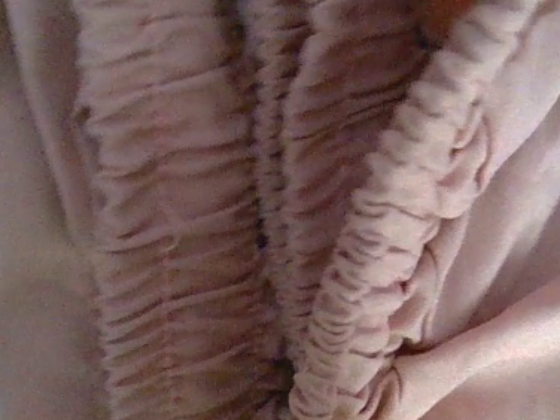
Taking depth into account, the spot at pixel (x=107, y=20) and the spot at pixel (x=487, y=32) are 6.5 centimetres apart.
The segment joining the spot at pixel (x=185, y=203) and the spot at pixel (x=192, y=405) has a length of 4.0 centimetres.
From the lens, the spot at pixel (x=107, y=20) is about 10.3 centimetres away.
